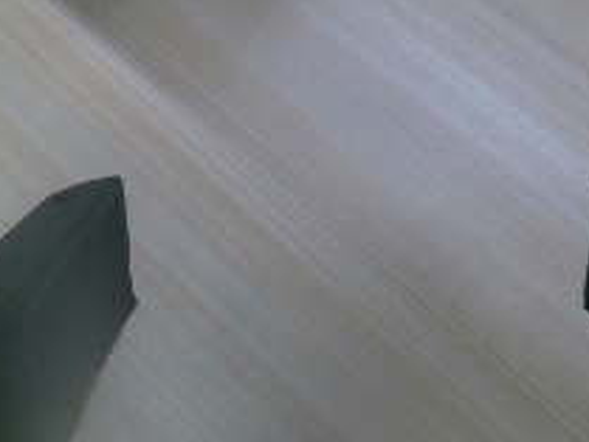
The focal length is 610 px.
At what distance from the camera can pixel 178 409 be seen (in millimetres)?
179

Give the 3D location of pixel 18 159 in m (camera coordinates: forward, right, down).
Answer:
(0.181, -0.081, -0.018)

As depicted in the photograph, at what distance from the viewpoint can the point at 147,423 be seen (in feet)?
0.592

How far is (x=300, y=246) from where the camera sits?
174 mm

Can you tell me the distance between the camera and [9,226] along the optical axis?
18.2 centimetres

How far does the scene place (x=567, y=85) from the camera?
6.48 inches

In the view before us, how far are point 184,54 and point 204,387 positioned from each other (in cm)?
9.5

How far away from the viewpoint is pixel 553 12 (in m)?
0.164

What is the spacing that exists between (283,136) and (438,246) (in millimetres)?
53

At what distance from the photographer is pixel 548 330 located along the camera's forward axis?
0.168m

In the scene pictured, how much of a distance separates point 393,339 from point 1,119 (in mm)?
131

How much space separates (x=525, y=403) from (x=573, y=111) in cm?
8.1

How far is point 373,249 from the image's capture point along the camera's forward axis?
17.2cm

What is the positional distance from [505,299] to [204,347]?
0.085 metres

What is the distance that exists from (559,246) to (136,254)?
11.8 centimetres

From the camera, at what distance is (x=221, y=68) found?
0.174 metres

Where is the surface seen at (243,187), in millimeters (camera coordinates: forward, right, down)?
(175, -14, -10)

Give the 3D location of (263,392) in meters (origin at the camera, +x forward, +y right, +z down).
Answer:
(0.177, -0.009, 0.048)
